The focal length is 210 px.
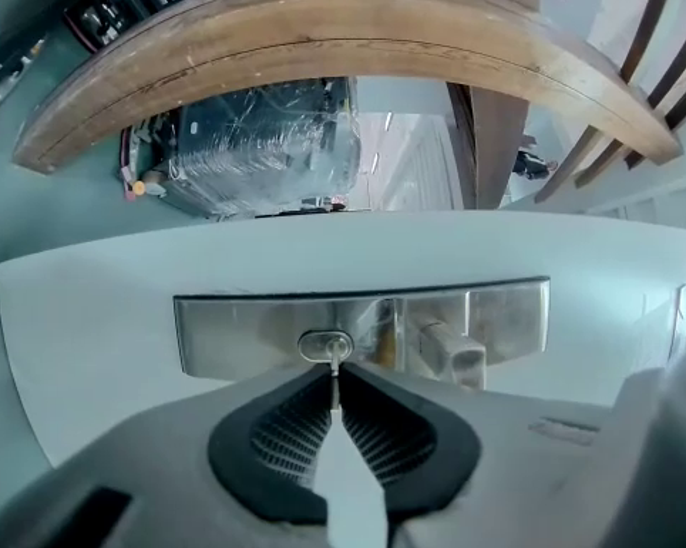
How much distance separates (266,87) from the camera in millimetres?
642

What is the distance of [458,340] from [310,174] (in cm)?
87.7

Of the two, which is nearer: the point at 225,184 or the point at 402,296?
the point at 402,296

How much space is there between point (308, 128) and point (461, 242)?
0.768 metres

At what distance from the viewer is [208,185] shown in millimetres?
867

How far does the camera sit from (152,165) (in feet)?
2.619

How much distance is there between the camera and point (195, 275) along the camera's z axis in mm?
135

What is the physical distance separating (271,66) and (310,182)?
66.4 cm

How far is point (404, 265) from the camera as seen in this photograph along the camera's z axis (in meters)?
0.139

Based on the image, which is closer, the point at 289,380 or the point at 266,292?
the point at 289,380

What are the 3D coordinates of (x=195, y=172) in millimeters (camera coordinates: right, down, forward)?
(-624, -430, 737)

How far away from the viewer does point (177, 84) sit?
0.231 meters

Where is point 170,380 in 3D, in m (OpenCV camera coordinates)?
(-0.144, 0.093, 0.139)

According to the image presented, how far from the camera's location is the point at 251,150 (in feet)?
2.292

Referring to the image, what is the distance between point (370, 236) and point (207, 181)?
1.018 metres

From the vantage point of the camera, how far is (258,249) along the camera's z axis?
136mm

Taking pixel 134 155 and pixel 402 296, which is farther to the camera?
pixel 134 155

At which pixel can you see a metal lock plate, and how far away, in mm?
(494, 322), 140 mm

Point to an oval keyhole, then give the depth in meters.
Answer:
[310, 345], 0.138 meters

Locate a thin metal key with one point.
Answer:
(336, 356)
